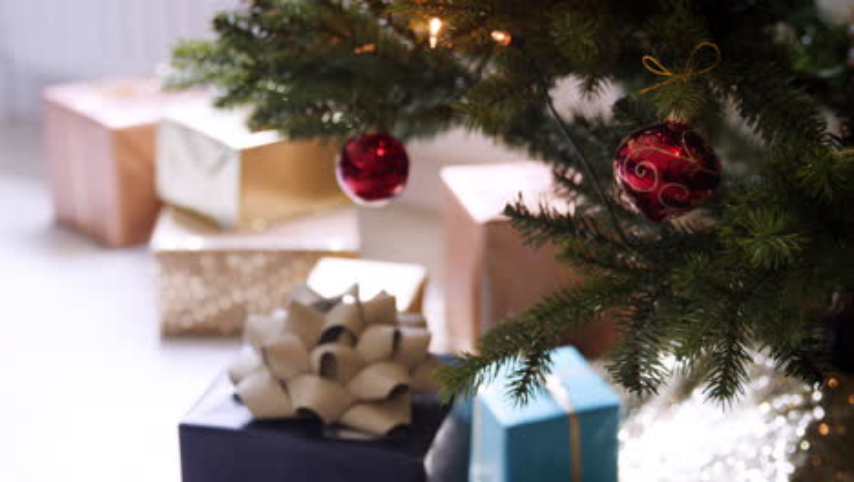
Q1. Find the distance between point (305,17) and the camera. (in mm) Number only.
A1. 1012

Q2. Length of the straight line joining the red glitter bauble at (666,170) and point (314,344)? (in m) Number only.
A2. 0.353

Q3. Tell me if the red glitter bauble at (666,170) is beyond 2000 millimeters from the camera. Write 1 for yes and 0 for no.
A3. 0

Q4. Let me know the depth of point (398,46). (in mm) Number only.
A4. 1020

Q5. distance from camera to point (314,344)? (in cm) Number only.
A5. 109.5

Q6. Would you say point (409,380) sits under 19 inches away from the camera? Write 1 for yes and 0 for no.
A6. 0

